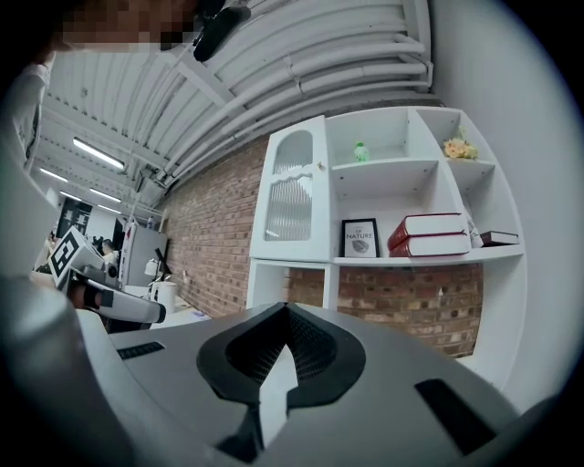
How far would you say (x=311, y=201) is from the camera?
17.47 inches

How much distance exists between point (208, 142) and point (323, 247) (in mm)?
1810

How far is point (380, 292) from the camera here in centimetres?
52.4

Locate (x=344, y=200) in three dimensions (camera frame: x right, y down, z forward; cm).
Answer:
(26.7, -16.7, 63.8)

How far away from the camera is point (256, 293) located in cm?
49.6

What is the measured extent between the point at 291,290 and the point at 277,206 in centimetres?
46.4

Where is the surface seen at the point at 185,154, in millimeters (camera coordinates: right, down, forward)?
(-1530, -1171, 1570)

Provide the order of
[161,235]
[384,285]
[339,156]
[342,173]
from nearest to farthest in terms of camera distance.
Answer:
[342,173]
[384,285]
[339,156]
[161,235]

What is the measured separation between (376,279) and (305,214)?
0.45 metres

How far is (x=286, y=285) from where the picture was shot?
0.74 m

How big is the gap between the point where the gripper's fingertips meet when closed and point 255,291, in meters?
0.43

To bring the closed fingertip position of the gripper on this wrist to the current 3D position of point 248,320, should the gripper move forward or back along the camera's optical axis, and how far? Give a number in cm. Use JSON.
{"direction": "back", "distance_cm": 2.9}

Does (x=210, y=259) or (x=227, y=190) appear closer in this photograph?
(x=210, y=259)

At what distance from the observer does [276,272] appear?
0.64m

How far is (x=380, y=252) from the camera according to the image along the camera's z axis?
515 mm

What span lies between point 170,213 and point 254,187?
2.21 m

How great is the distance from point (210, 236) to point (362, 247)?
1.26 metres

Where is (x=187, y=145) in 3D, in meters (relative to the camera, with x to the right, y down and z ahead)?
(-1.278, -1.110, 1.307)

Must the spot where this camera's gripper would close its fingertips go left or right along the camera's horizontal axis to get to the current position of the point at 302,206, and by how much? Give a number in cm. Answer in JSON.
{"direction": "right", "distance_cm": 4.9}

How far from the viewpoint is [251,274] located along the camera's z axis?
500 millimetres

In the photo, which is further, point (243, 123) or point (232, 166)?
point (232, 166)

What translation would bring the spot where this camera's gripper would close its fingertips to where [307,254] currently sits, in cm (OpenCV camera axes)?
(6.1, 0.9, 29.7)

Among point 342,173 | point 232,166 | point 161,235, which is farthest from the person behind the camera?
point 161,235

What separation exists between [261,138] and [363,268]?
4.948ft

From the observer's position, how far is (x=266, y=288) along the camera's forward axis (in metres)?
0.55

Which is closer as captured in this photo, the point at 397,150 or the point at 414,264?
the point at 414,264

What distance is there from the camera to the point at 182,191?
206.7 centimetres
